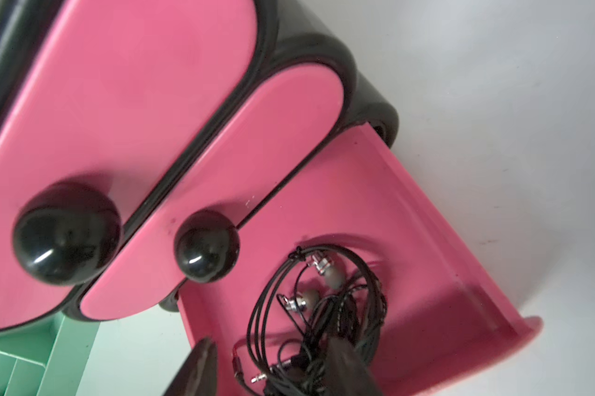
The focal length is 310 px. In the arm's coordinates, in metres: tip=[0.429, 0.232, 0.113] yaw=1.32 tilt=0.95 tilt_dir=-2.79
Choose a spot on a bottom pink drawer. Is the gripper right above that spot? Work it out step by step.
Bottom pink drawer: at (354, 202)
Going straight down, the gripper lands at: (376, 321)
Gap right in the image: about -0.011 m
Gap up in the image: about 0.062 m
Image right, in the arm's axes = (cos(yaw), sin(yaw)) = (cos(1.32), sin(1.32)) = (0.248, 0.969)
Image up, in the arm's axes = (-sin(yaw), cos(yaw)) = (-0.969, 0.248)
Move = gap right * image right + gap up * image up = -0.011 * (0.248, 0.969) + 0.062 * (-0.969, 0.248) = (-0.063, 0.005) m
Goal = tip + move = (0.429, 0.232) + (-0.063, 0.005) = (0.366, 0.237) m
Length of the move = sqrt((-0.063)^2 + 0.005^2) = 0.063 m
Lined up (within 0.02 m)? 0.063 >= 0.02, so no
